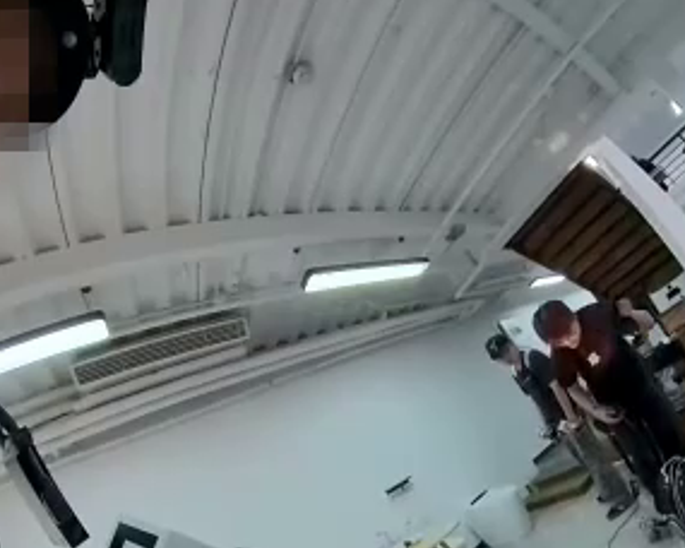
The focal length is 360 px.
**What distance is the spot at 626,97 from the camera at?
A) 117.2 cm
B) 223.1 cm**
B

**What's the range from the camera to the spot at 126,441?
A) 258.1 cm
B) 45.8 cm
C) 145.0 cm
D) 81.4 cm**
A

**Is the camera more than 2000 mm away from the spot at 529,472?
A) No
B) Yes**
B

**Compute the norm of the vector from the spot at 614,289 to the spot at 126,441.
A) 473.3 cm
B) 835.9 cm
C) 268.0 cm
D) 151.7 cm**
A

